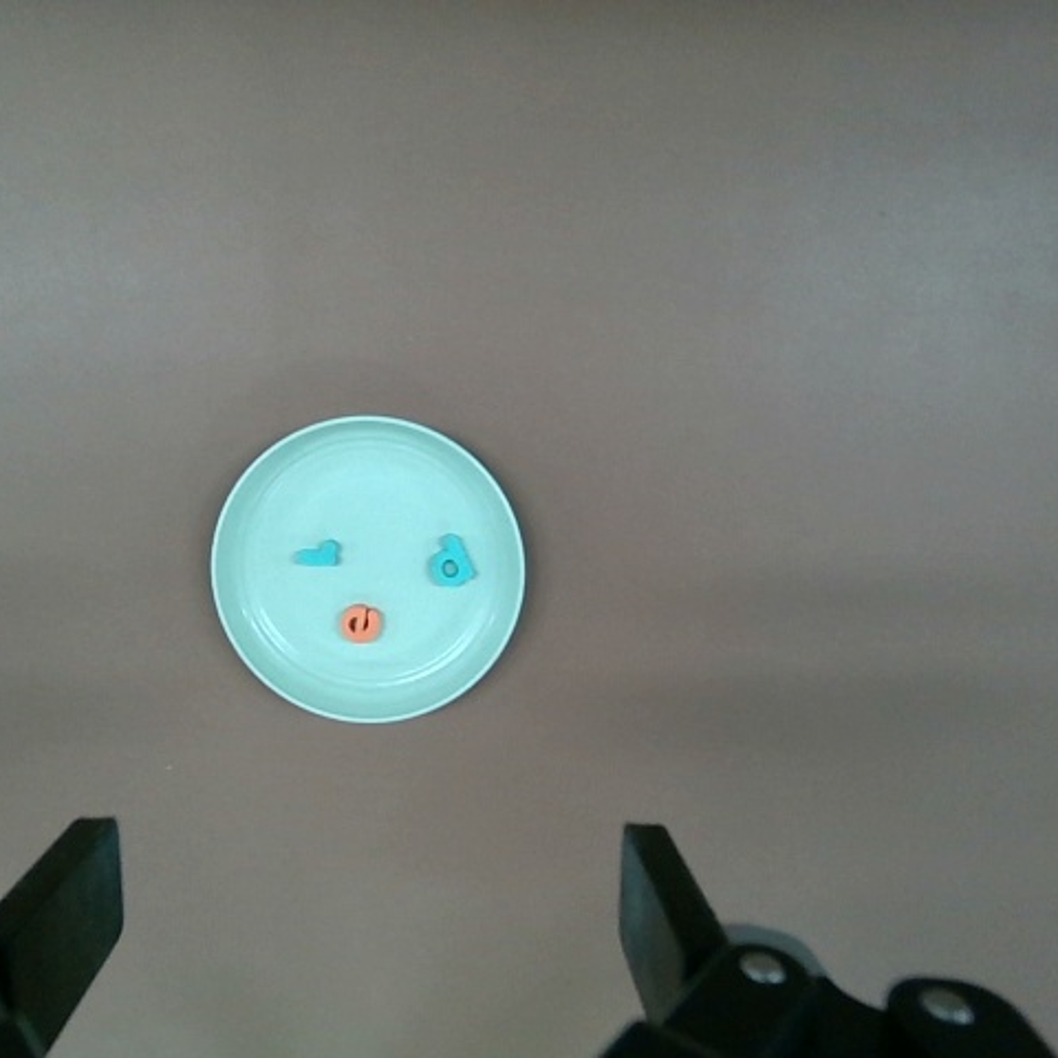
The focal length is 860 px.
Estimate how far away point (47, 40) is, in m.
0.516
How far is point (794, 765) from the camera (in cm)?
58.0
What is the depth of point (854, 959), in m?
0.602
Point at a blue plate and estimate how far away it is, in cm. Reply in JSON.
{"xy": [369, 574], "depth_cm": 56.1}
